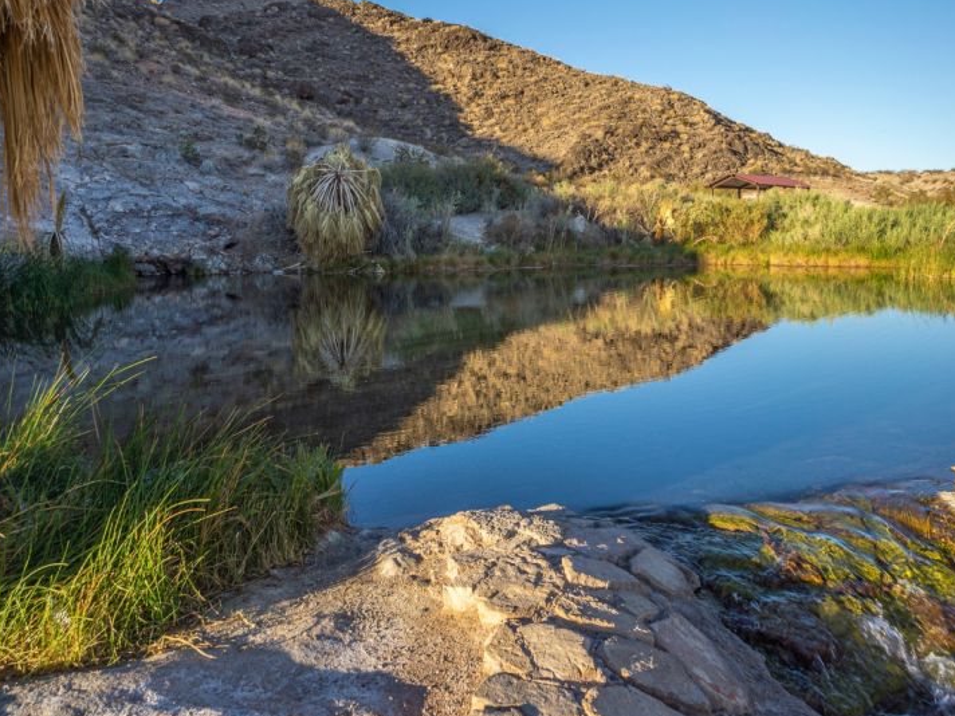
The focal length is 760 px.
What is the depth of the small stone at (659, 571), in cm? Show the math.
Opposite edges: (634, 554), (693, 593)
True size ≈ 27.1 cm
Apparent size = √((693 − 634)² + (593 − 554)²) = 71 px
Depth = focal length × true size ÷ apparent size = 760 × 27.1 ÷ 71 = 290.1 cm
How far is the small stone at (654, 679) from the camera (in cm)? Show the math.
Opposite edges: (598, 646), (710, 703)
True size ≈ 35.5 cm
Apparent size = √((710 − 598)² + (703 − 646)²) = 126 px
Depth = focal length × true size ÷ apparent size = 760 × 35.5 ÷ 126 = 214.1 cm
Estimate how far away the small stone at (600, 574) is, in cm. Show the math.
Opposite edges: (560, 565), (640, 582)
True size ≈ 29.0 cm
Apparent size = √((640 − 560)² + (582 − 565)²) = 82 px
Depth = focal length × true size ÷ apparent size = 760 × 29.0 ÷ 82 = 268.8 cm
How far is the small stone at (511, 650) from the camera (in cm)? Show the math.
Opposite edges: (508, 624), (508, 673)
True size ≈ 14.1 cm
Apparent size = 673 − 624 = 49 px
Depth = focal length × true size ÷ apparent size = 760 × 14.1 ÷ 49 = 218.7 cm
